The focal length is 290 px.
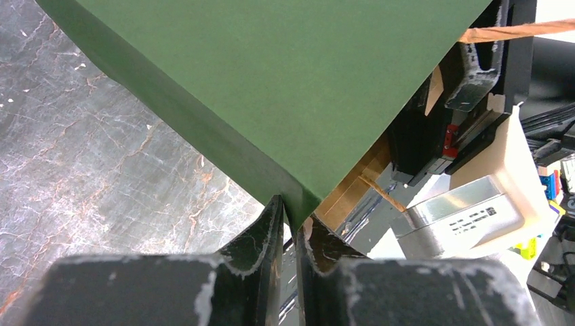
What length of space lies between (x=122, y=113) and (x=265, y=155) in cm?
24.5

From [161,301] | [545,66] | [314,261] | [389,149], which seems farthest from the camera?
[389,149]

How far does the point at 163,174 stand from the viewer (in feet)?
0.99

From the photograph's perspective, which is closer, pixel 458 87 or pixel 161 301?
pixel 161 301

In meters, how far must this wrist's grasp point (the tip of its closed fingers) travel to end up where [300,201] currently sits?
0.05

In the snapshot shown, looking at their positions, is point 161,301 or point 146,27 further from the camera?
point 146,27

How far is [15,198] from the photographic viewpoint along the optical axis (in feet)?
0.81

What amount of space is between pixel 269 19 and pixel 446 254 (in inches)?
4.36

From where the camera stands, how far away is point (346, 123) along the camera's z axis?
9.4 cm

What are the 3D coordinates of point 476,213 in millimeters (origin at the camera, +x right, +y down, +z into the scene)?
(73, 20, 115)

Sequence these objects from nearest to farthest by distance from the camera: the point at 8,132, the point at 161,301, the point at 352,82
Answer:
the point at 161,301
the point at 352,82
the point at 8,132

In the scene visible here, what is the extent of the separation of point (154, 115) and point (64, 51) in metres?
0.09

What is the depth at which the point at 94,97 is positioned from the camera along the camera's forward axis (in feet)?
0.88

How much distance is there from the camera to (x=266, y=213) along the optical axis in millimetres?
113

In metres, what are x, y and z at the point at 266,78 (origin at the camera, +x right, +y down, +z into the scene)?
(-0.009, -0.029, 0.098)

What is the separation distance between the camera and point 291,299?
0.39m

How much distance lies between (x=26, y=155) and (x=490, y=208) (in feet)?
1.09

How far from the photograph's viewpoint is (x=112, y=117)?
275 mm

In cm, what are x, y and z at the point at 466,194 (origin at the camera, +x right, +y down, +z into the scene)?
(7.1, 1.2, 11.8)

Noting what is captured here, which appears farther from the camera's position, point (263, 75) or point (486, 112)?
point (486, 112)

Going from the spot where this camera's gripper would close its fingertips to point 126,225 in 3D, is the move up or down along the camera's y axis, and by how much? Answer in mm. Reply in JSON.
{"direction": "down", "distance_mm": 43}

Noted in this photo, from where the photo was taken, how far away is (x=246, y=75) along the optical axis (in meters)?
0.10

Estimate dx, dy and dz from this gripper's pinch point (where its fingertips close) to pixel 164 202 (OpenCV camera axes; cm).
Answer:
(-13.2, 2.2, 15.6)

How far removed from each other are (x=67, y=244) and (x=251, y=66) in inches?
10.92

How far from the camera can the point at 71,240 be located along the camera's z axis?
0.881 ft

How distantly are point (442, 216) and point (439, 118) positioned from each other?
7.8 centimetres

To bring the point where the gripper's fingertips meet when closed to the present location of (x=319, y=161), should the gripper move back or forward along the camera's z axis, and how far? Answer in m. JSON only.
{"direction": "back", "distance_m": 0.058}
